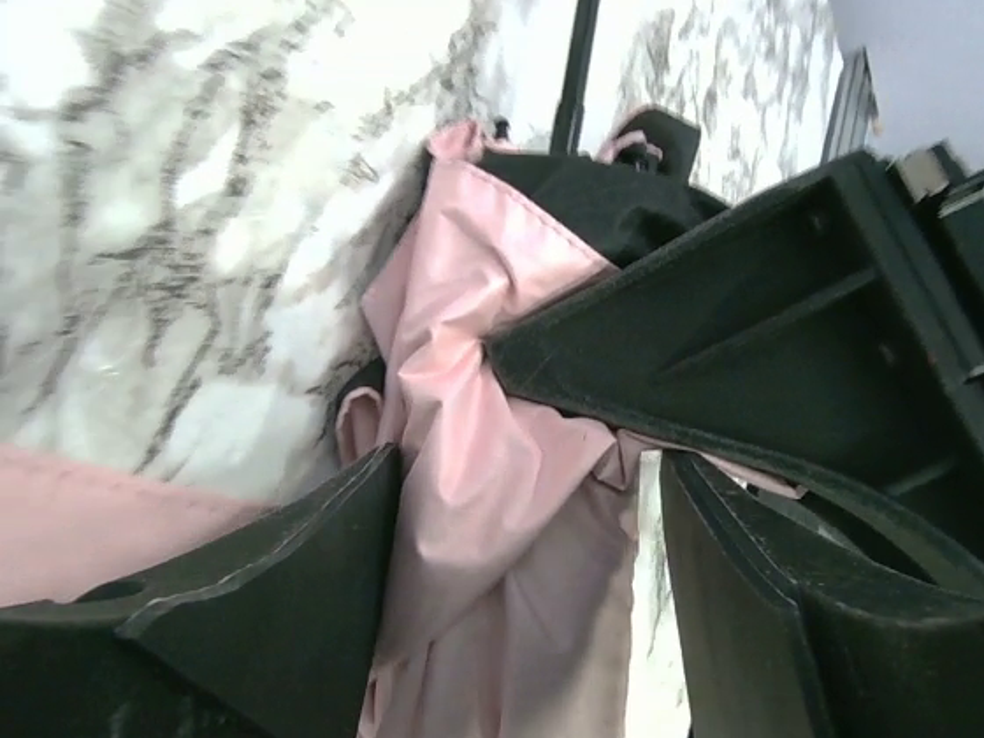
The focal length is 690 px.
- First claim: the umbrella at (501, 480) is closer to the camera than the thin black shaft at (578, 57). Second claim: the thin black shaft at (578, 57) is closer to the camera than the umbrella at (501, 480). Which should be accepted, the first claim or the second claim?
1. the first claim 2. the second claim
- 1.
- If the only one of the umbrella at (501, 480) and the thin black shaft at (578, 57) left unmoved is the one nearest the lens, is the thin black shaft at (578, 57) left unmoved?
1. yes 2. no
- 2.
